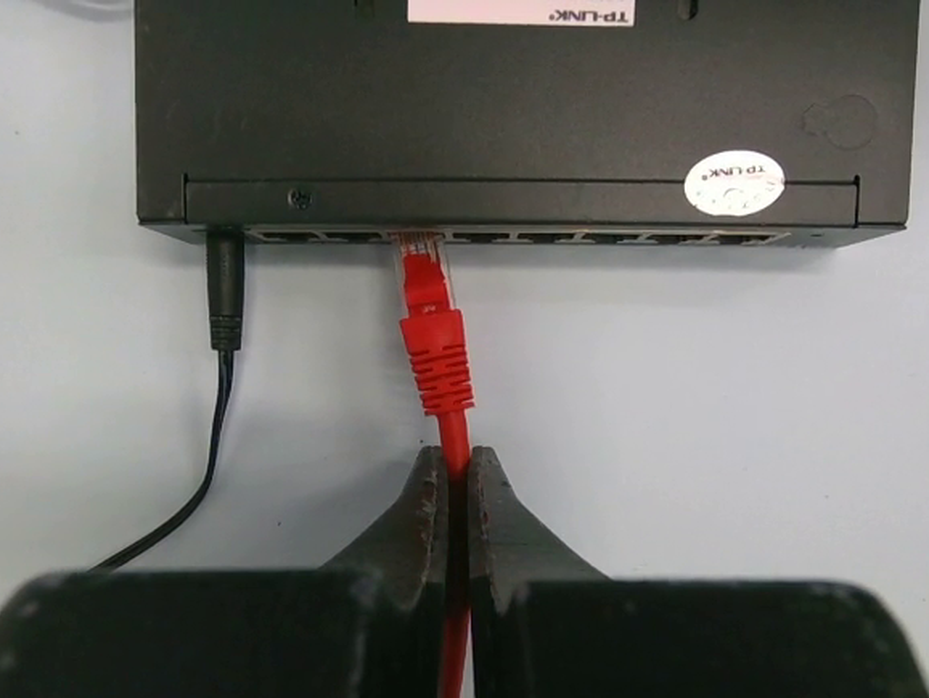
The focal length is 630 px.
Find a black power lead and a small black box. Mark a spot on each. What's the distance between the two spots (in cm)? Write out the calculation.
Black power lead: pixel (225, 245), depth ≈ 13.7 cm
Small black box: pixel (708, 121), depth ≈ 12.5 cm
Gap across the image ≈ 10.3 cm
Depth gap = 13.7 - 12.5 = 1.2 cm
Distance = sqrt(gap across the image^2 + depth gap^2) = sqrt(10.3^2 + 1.2^2) = 10.4 cm
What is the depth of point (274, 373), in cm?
15.3
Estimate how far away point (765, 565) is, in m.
0.152
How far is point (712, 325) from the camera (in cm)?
15.0
